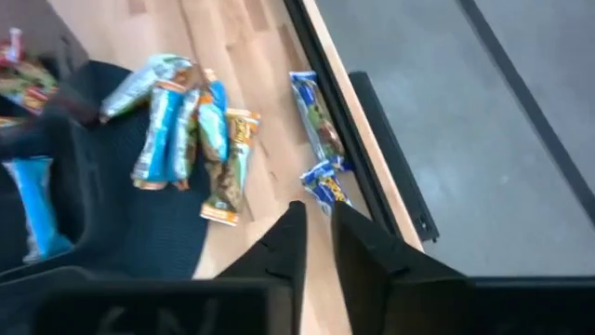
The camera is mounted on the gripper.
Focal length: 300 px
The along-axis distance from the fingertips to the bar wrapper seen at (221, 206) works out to 196 mm.
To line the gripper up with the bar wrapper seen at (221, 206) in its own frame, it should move 91 mm left and 100 mm down.
